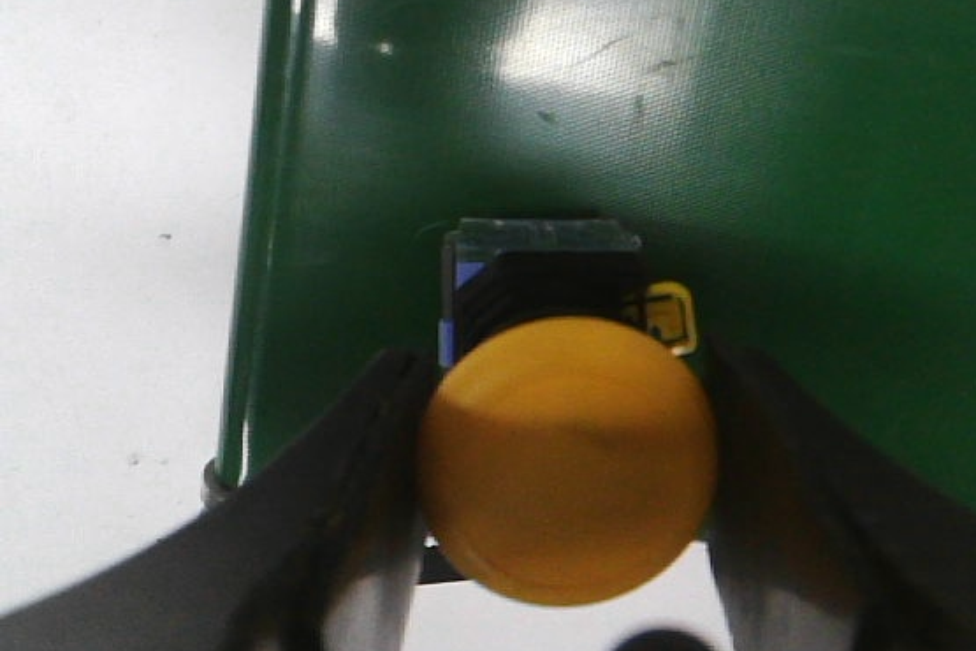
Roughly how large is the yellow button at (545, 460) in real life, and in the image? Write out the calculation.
Real size ~ 3.8 cm
Edge pixels: (419, 460), (716, 460)
Size in pixels = 716 - 419 = 297 px
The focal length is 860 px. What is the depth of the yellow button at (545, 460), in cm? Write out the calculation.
Distance from the camera = focal length * real size / size in pixels = 860 * 3.8 / 297 = 11.0 cm
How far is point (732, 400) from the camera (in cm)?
11.2
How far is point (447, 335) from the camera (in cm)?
14.1
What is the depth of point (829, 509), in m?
0.08
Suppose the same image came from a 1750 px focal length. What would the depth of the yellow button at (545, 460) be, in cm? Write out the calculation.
Distance from the camera = focal length * real size / size in pixels = 1750 * 3.8 / 297 = 22.4 cm
